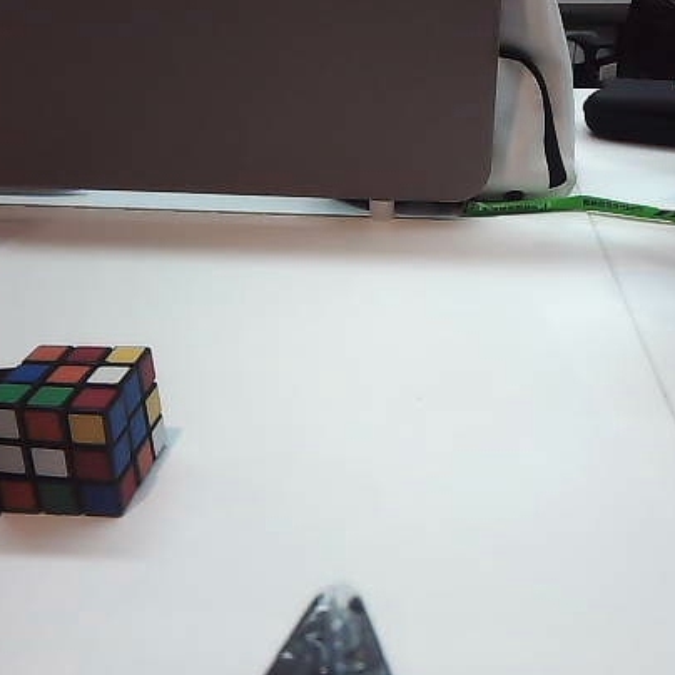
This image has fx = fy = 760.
| the cube at <74, 430> L/R of the jaws | Left. |
| jaw tips to the cube at <74, 430> forward along the tool axis | 190 millimeters. |
